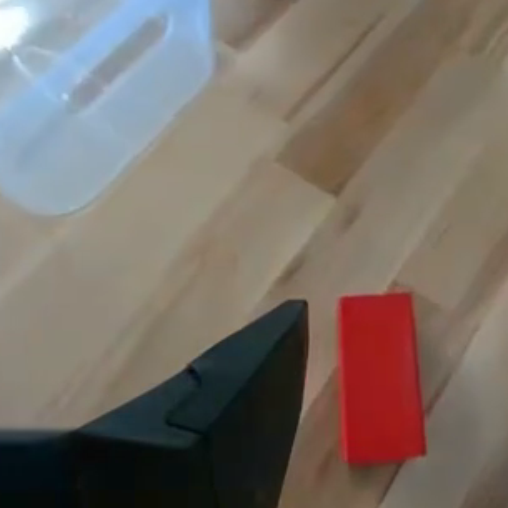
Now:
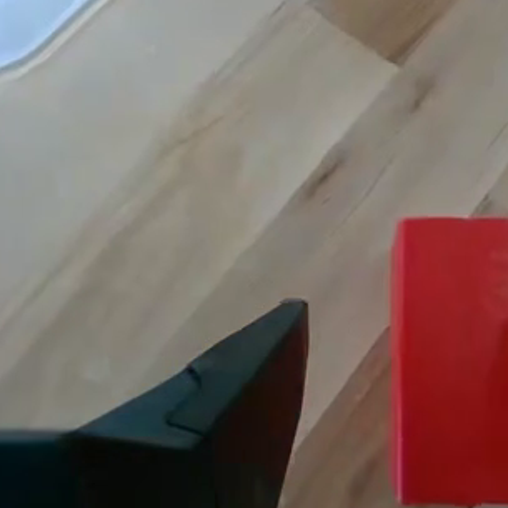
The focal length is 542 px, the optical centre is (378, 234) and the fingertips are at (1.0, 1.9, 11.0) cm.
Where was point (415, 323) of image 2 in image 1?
[351, 363]
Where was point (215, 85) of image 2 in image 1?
[218, 214]
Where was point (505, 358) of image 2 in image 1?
[405, 381]
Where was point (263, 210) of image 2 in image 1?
[254, 295]
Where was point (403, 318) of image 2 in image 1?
[344, 360]
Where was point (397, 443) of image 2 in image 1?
[343, 435]
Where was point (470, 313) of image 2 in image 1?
[383, 355]
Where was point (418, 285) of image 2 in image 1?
[352, 337]
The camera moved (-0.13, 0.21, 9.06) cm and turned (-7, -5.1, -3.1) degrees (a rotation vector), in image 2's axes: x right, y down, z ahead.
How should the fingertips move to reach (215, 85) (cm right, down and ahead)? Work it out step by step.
Same point in image 1: (218, 214)
Lens distortion: small
Corrected for the turn = (218, 214) rotated by (7, 5.1, 3.1) degrees = (271, 141)
Shift in x = 271 - 215 = 56 px
Pixels from centre = 271 - 378 = -107 px
Depth = (focal length · move right - pixels from centre · move ahead) / shift = (542 · (-0.13) - (-107) · 9.06) / 56 = (-70.46 - (-969.42)) / 56 = 898.96 / 56 = 16.1 cm
Right of the camera = (x - centre x) · depth / focal length = (215 - 378) · 16.1 / 542 = -4.8 cm
Down from the camera = (y - centre y) · depth / focal length = (85 - 234) · 16.1 / 542 = -4.4 cm
From the fingertips = (right, down, depth) - fingertips = (-4.8, -4.4, 16.1) - (1.0, 1.9, 11.0) = (-5.8, -6.3, 5.1) cm
Would the fingertips close on that exact spot? no
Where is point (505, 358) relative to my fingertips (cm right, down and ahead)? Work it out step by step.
Same point in image 1: (405, 381)
Lens distortion: small
Corrected for the turn = (405, 381) rotated by (7, 5.1, 3.1) degrees = (446, 315)
Shift in x = 446 - 505 = -59 px
Pixels from centre = 446 - 378 = 68 px
Depth = (focal length · move right - pixels from centre · move ahead) / shift = (542 · (-0.13) - 68 · 9.06) / (-59) = (-70.46 - 616.08) / (-59) = -686.54 / (-59) = 11.6 cm
Right of the camera = (x - centre x) · depth / focal length = (505 - 378) · 11.6 / 542 = 2.7 cm
Down from the camera = (y - centre y) · depth / focal length = (358 - 234) · 11.6 / 542 = 2.7 cm
From the fingertips = (right, down, depth) - fingertips = (2.7, 2.7, 11.6) - (1.0, 1.9, 11.0) = (1.7, 0.8, 0.6) cm
Would the fingertips close on that exact spot? yes
